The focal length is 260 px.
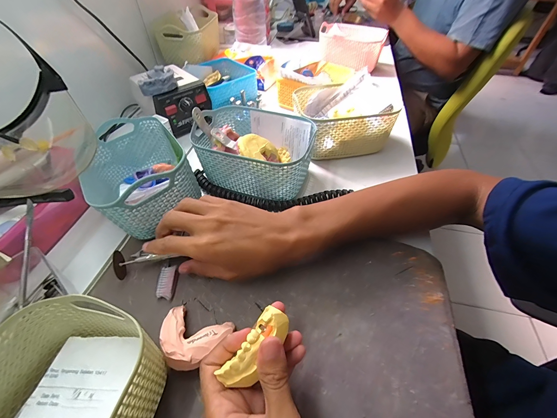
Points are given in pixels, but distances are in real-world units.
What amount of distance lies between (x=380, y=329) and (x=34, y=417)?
294 mm

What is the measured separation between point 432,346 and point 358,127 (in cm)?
30.0

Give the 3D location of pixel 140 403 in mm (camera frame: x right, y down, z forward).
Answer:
(-99, 140, 185)

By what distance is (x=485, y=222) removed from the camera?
0.28 m

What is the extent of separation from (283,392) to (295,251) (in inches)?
5.01

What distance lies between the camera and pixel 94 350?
0.22m

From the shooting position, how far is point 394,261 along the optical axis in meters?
0.32

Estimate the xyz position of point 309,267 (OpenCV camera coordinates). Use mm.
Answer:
(36, 70, 307)

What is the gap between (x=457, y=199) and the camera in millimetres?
290

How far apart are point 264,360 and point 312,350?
89mm

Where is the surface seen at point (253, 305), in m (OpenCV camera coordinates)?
(-0.028, 0.105, 0.281)

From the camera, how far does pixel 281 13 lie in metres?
1.08

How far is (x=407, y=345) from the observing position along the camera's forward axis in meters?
0.26

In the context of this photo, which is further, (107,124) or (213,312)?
(107,124)

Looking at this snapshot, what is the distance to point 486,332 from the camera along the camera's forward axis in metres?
1.00

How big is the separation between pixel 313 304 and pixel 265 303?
0.172 feet

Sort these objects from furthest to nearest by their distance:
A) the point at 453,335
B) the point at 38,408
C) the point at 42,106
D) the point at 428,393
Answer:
the point at 42,106, the point at 453,335, the point at 428,393, the point at 38,408

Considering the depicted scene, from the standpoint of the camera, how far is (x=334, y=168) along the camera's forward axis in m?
0.43

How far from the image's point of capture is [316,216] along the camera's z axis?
0.28 metres

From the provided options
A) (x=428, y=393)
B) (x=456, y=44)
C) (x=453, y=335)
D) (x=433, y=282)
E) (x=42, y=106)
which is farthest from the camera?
(x=456, y=44)

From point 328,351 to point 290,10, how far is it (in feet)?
3.99

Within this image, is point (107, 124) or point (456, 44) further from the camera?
point (456, 44)

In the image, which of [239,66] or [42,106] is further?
[239,66]
